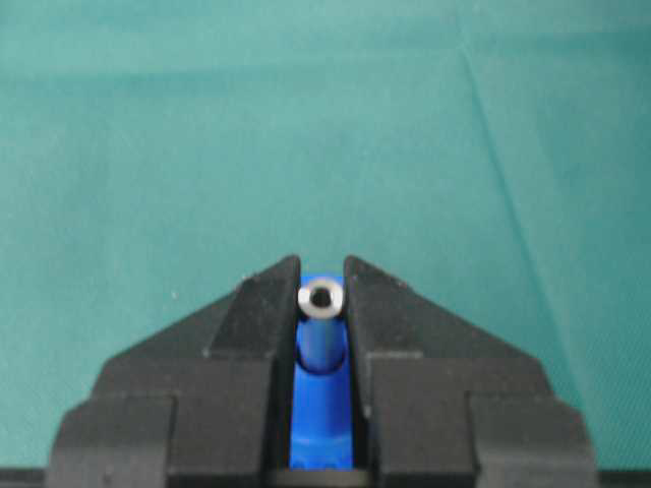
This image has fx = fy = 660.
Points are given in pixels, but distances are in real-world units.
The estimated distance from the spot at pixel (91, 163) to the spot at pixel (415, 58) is 14.9 centimetres.
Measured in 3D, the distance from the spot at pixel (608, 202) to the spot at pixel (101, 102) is 21.4 centimetres.
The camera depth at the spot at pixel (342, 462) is 17.2 centimetres.
